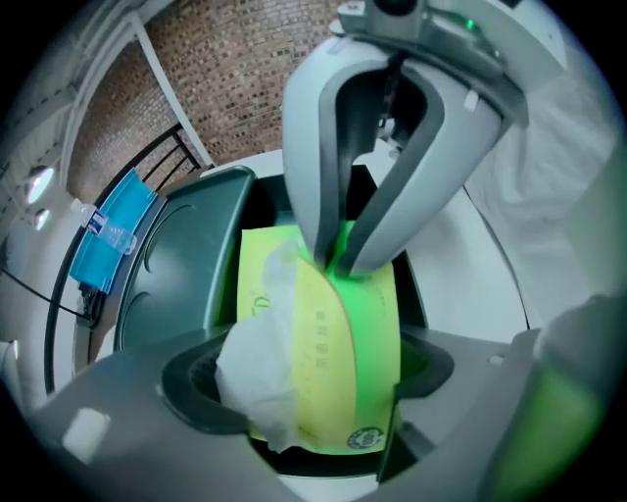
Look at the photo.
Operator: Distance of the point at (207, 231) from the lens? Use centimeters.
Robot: Close to 11 centimeters.
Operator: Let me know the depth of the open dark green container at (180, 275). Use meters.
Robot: Maybe 0.09 meters.
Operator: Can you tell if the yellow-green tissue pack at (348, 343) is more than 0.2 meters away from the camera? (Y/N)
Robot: N
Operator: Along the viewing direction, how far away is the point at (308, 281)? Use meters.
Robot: Around 0.08 meters.
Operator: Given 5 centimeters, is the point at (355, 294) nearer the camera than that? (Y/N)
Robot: N
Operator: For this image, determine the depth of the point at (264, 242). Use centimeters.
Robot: Around 10 centimeters.
